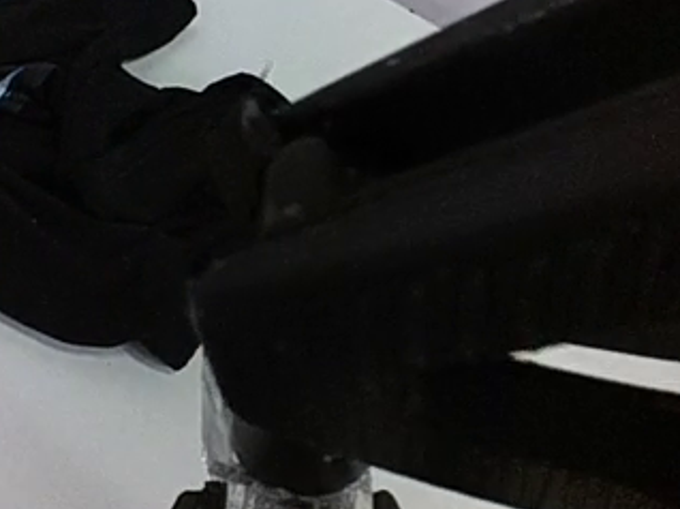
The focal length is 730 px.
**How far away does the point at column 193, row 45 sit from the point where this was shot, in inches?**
24 in

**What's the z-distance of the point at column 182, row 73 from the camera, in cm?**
59 cm

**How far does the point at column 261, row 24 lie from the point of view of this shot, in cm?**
66 cm

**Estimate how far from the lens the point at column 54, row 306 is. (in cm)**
39 cm

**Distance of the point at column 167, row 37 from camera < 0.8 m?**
yes

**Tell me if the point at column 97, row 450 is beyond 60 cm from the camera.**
no

